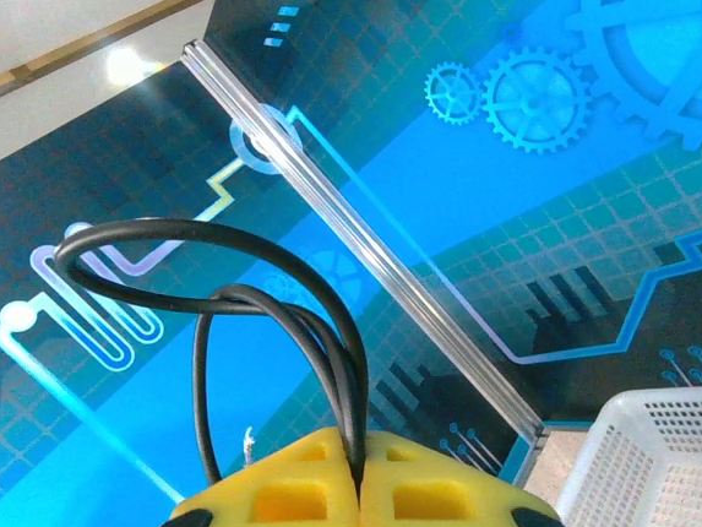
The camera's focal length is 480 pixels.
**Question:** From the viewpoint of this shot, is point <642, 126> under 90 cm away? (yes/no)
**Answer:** yes

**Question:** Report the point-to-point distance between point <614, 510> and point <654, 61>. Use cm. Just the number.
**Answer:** 54.2

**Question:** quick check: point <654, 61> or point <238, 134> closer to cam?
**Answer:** point <654, 61>

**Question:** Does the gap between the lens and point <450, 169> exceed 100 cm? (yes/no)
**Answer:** no

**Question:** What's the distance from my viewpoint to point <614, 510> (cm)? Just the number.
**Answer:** 61.2

